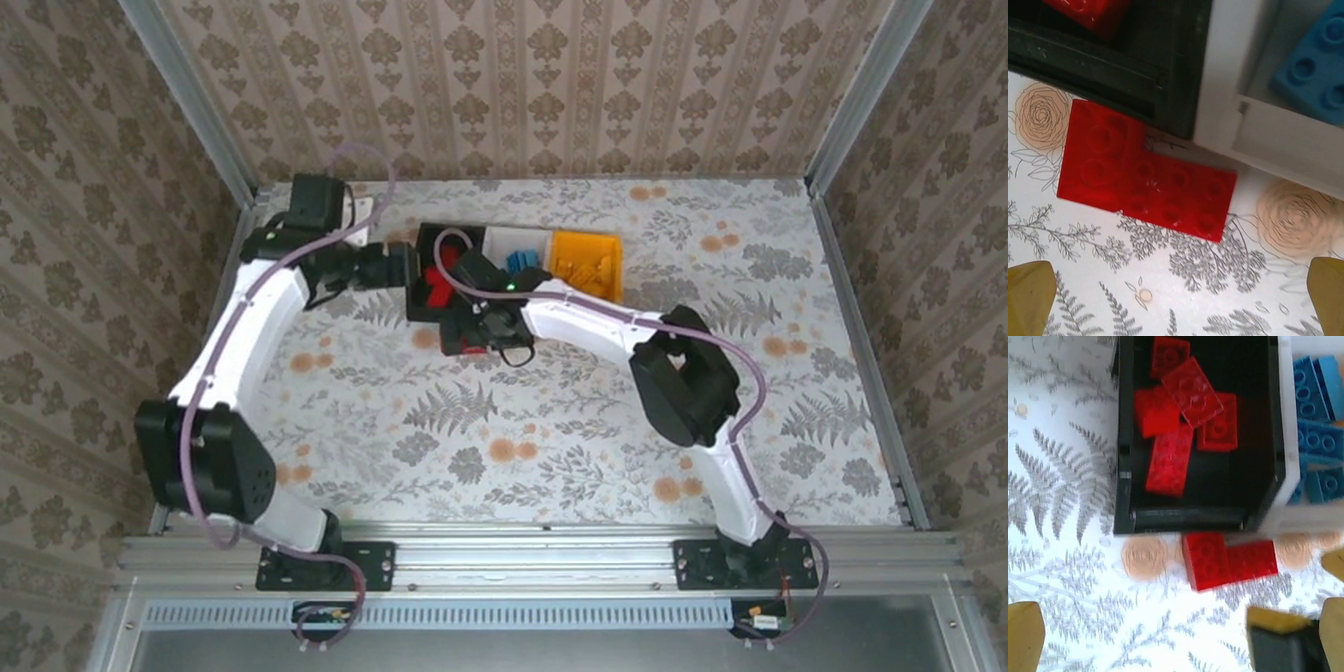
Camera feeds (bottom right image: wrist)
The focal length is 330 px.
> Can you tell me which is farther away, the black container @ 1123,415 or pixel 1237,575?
Pixel 1237,575
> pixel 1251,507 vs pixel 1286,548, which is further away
Pixel 1286,548
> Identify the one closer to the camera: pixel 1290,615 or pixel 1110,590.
Pixel 1290,615
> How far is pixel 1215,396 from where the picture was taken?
26.9 cm
